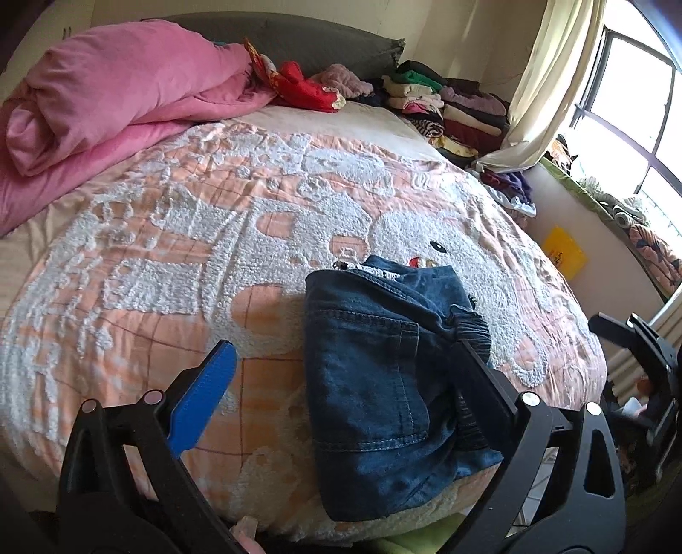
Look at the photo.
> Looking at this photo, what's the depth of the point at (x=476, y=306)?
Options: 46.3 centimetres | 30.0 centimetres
30.0 centimetres
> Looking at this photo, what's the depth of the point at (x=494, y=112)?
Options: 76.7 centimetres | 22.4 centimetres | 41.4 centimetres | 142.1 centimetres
142.1 centimetres
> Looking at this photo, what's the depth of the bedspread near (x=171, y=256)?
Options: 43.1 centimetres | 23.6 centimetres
23.6 centimetres
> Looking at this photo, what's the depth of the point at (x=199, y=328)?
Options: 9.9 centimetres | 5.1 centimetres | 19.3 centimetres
19.3 centimetres
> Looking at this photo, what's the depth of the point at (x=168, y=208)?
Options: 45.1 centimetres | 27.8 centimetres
27.8 centimetres
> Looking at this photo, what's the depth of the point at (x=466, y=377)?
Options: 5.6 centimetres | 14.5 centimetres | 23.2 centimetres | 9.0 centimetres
9.0 centimetres
